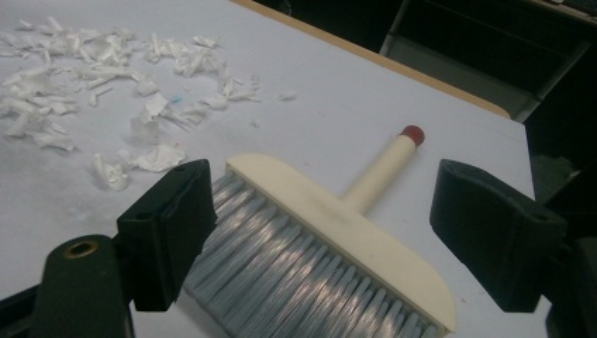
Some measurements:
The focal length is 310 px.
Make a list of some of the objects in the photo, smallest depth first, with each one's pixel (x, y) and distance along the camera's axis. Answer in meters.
- white paper scrap: [114, 176]; 0.199 m
- white paper scrap: [44, 140]; 0.207 m
- white paper scrap: [26, 123]; 0.214 m
- white paper scrap: [165, 157]; 0.221 m
- white paper scrap: [17, 106]; 0.223 m
- white paper scrap: [58, 107]; 0.231 m
- white paper scrap: [154, 106]; 0.259 m
- white paper scrap: [195, 114]; 0.265 m
- white paper scrap: [145, 86]; 0.277 m
- white paper scrap: [218, 102]; 0.285 m
- white paper scrap: [23, 26]; 0.300 m
- white paper scrap: [249, 95]; 0.305 m
- white paper scrap: [289, 95]; 0.322 m
- white paper scrap: [199, 40]; 0.364 m

